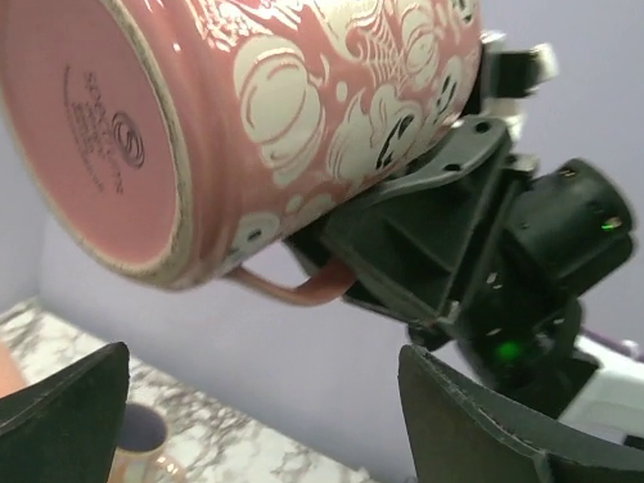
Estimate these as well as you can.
am i left of the pink mug seen at [192, 118]
(yes/no)
Answer:
no
